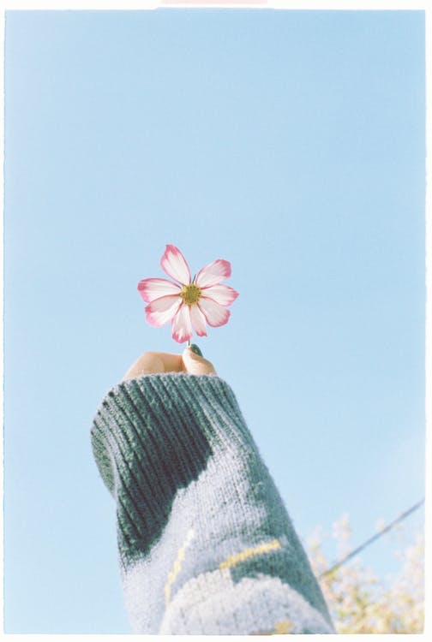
Guess how far the pink and white flower at [188, 296] is from the lens. (in centimetres)
89.9
When you look at this photo, can you tell me which of the two, the point at [165, 319] or the ribbed knit cuff at [159, 445], is positioned farther away from the camera that took it?
point at [165, 319]
How much distance lies between the ribbed knit cuff at [159, 445] and the point at [173, 288], point to point? (in centimetres)
18.3
Give the depth of the point at [173, 288] relative to the camera. (in centimetres)
90.2
What's the camera's distance to the point at [141, 549]? (in centimetres)
73.3
Estimate depth: the point at [254, 504]. (in centimetres)
67.5
how far is it the pink and white flower at [188, 296] to the point at [141, 549]
(in centimetres)
23.4
